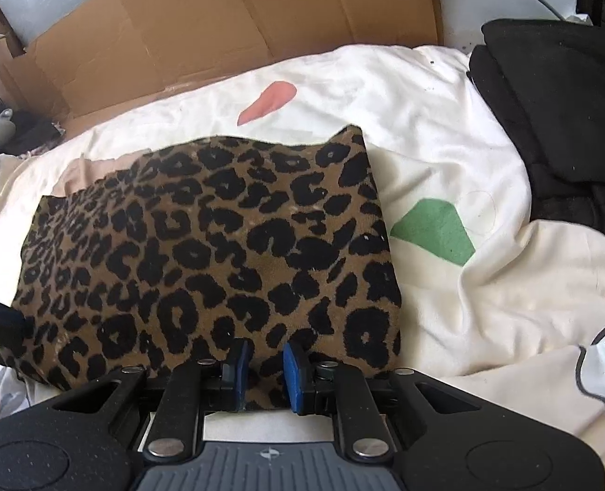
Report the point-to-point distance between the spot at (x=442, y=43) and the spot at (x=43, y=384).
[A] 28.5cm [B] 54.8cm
[B] 54.8cm
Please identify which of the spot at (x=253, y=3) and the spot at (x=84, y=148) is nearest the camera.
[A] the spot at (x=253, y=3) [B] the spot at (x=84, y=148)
[A] the spot at (x=253, y=3)
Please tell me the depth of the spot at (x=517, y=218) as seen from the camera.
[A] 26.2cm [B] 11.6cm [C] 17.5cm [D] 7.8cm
[C] 17.5cm
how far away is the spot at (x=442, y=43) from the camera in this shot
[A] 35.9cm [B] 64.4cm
[A] 35.9cm
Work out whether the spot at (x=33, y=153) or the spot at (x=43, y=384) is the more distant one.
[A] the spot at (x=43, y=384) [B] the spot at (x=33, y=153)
[B] the spot at (x=33, y=153)
